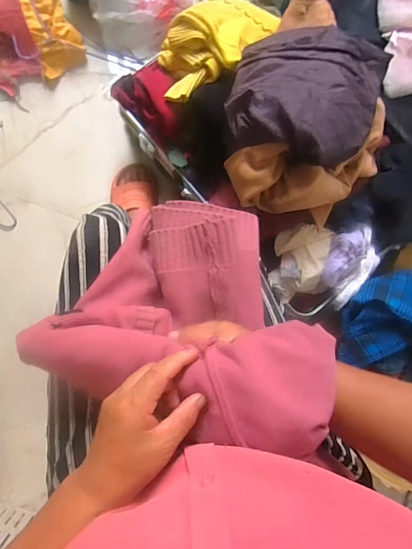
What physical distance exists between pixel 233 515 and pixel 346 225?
23.69 inches

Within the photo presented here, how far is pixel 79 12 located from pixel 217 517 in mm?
1065

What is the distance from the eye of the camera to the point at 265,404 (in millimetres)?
298

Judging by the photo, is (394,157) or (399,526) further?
(394,157)

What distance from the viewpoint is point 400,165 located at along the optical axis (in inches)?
31.08

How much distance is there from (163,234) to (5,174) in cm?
65.8

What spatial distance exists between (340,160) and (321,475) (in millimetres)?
498

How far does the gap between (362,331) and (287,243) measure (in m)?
0.219

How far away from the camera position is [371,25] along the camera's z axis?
37.58 inches

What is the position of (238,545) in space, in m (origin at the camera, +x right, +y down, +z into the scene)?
(0.021, 0.178, 0.230)

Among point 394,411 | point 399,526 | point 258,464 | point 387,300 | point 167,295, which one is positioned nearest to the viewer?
point 399,526

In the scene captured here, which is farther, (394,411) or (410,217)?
(410,217)

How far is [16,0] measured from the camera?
802 millimetres

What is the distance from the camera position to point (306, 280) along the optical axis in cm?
69.3

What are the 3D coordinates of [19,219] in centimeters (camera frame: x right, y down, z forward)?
(-45.1, -13.2, 86.6)

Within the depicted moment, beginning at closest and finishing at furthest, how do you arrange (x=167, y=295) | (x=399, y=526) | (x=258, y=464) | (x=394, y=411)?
(x=399, y=526)
(x=258, y=464)
(x=394, y=411)
(x=167, y=295)

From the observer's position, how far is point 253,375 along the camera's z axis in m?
0.305

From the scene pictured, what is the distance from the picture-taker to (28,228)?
0.870 metres

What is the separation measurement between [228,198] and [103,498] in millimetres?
619

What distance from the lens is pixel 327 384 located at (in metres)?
0.303

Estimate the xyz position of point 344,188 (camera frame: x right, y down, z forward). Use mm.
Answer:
(244, -151, 659)

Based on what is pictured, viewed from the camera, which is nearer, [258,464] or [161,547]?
[161,547]

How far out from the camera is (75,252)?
1.395 ft
